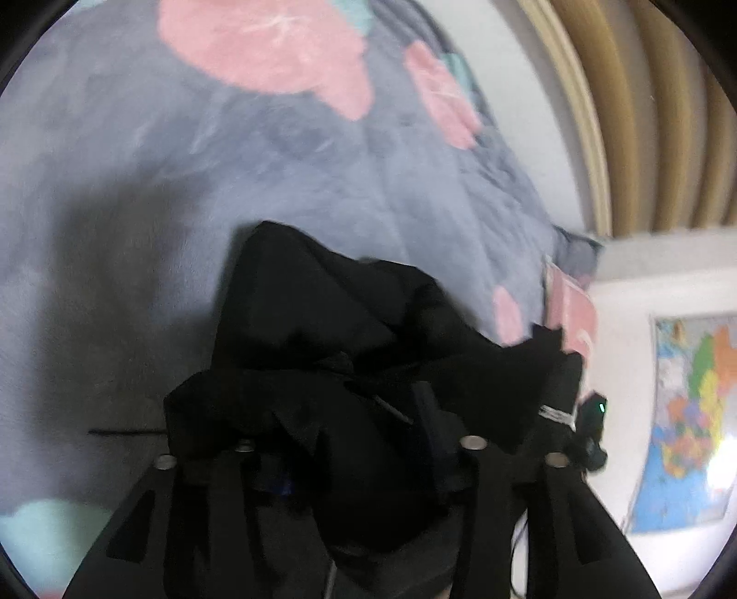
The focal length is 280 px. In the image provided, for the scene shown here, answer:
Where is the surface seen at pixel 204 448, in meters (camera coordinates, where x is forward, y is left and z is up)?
(0.077, 0.054, -0.047)

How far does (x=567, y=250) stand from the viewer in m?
0.806

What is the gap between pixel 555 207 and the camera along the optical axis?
0.757m

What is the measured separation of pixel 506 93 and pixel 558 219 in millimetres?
557

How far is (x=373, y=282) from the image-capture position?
0.198 m

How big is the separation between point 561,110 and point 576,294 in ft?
1.779

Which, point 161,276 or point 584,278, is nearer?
point 161,276

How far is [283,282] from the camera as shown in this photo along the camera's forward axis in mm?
145

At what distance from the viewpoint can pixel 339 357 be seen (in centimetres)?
17.0

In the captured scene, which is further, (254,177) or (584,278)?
(584,278)

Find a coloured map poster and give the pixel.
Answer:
(691, 414)

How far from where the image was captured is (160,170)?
0.330ft

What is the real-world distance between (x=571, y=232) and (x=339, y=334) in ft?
3.522

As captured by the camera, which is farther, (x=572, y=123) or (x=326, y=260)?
(x=572, y=123)

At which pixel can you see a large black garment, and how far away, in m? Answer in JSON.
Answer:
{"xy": [350, 350], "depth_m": 0.178}

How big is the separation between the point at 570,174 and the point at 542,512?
2.968 feet

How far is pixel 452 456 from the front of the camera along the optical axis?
0.239ft

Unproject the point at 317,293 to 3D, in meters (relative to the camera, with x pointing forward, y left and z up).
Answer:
(0.161, 0.026, 0.010)

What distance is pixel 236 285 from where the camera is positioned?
131 mm
